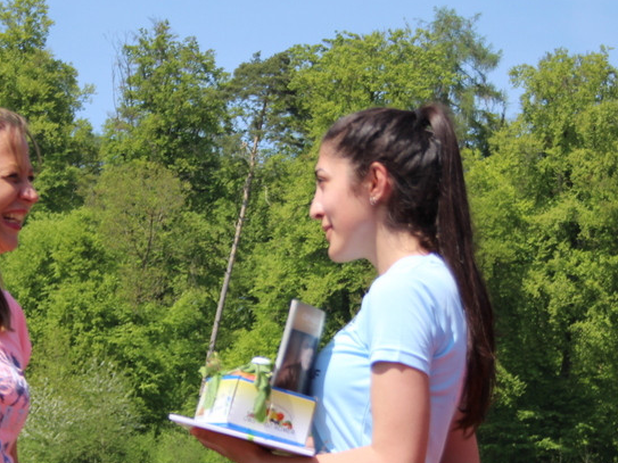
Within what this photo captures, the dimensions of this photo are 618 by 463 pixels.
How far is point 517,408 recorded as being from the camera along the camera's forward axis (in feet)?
152

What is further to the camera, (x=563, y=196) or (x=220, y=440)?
(x=563, y=196)

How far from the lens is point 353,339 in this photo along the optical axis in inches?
120

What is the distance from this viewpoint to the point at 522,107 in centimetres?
4583

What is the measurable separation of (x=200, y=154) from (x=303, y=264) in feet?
43.5

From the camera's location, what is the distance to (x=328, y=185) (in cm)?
323

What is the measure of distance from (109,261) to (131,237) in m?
2.04

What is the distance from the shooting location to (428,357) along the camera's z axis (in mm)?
2940

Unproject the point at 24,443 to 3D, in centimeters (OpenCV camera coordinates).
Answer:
(-976, 725, 4443)

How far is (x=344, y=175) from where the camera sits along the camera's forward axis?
10.5ft

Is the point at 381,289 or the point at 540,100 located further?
the point at 540,100

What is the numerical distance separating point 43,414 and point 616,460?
67.4 feet

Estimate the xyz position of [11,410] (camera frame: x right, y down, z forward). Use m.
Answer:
(-0.77, 0.46, 3.37)

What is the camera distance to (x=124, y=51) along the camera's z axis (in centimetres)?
5567

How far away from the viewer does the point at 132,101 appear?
55.6 meters

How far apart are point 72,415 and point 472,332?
42279 mm

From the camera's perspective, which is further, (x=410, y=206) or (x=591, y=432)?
(x=591, y=432)

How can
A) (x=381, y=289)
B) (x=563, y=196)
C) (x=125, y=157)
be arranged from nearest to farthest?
(x=381, y=289), (x=563, y=196), (x=125, y=157)

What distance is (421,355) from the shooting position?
2.92 metres

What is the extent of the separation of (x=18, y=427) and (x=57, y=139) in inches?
2115

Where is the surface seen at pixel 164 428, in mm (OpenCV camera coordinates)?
(-5356, 7296, 48289)

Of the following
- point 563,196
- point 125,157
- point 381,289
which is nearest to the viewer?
point 381,289

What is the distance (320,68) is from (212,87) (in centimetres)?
1018
